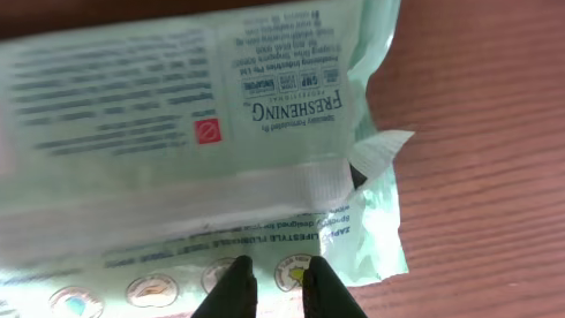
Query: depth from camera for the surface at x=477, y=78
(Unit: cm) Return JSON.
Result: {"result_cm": 11.5}
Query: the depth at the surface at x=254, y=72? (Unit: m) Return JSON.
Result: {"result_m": 0.089}
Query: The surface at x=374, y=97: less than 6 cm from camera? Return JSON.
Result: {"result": false}
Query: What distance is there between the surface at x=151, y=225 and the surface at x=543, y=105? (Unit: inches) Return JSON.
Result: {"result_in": 4.9}
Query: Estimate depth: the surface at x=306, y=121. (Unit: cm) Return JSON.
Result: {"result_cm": 9.2}
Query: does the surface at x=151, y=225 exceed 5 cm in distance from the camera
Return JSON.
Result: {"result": true}
